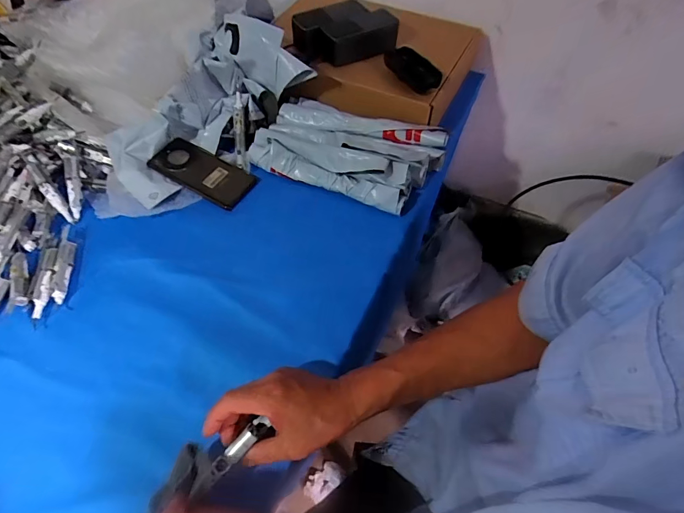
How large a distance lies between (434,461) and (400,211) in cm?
32.2

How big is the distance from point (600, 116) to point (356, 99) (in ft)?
1.587

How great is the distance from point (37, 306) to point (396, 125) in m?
0.557

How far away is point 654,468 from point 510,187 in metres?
0.825

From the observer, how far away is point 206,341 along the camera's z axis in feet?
1.554

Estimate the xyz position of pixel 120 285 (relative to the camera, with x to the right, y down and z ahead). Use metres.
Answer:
(-0.297, 0.039, 0.517)

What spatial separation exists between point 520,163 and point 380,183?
47.7 cm

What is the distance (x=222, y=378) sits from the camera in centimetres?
45.2

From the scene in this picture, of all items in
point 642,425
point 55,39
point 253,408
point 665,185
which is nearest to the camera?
point 642,425

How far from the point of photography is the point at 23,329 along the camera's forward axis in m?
0.482

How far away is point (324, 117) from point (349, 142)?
7.8cm

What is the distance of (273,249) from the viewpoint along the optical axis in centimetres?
56.4

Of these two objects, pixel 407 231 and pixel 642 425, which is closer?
pixel 642 425

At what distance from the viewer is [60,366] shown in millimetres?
463

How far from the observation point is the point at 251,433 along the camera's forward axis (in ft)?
1.261

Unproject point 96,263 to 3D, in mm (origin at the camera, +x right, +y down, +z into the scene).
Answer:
(-339, 10, 532)

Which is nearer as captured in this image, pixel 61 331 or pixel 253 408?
pixel 253 408

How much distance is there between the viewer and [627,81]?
0.679 metres

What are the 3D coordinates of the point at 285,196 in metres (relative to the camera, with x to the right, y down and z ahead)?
(-0.087, -0.093, 0.596)

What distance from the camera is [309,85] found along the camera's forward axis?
0.641 m

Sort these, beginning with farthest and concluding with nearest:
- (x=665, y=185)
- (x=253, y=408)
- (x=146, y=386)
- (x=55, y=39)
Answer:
(x=55, y=39) > (x=146, y=386) > (x=253, y=408) > (x=665, y=185)

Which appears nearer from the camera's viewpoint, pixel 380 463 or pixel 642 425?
pixel 642 425

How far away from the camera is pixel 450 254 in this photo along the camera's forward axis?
99.2cm
